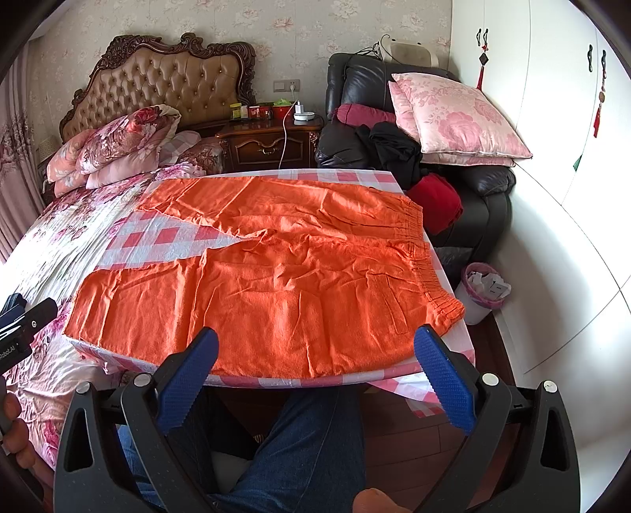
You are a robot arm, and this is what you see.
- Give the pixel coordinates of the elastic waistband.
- 426,268
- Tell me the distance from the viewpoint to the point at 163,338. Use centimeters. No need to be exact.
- around 33cm
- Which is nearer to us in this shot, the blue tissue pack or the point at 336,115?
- no blue tissue pack in this image
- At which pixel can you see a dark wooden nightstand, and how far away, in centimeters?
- 268,142, 119cm
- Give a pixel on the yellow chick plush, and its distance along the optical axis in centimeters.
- not in this picture
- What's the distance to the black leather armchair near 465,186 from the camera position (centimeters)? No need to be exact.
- around 91cm
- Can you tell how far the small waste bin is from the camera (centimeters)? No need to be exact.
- around 86cm
